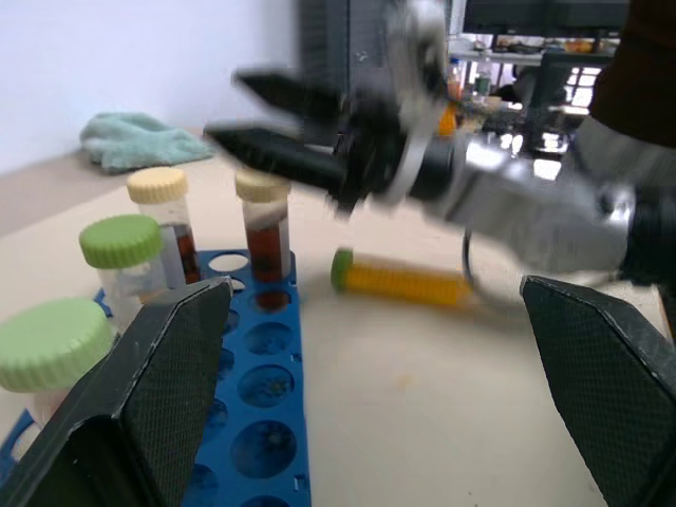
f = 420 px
The nearer to the camera, of the green cap at (341, 270) and point (600, 349), is point (600, 349).
Looking at point (263, 406) and point (430, 218), the one further back is point (430, 218).
The distance from the camera to point (29, 335) exceeds that to point (222, 285) by 3.9 cm.
Measured in 3D, the distance from point (222, 285) to the green cap at (341, 270) is 24.4 cm.
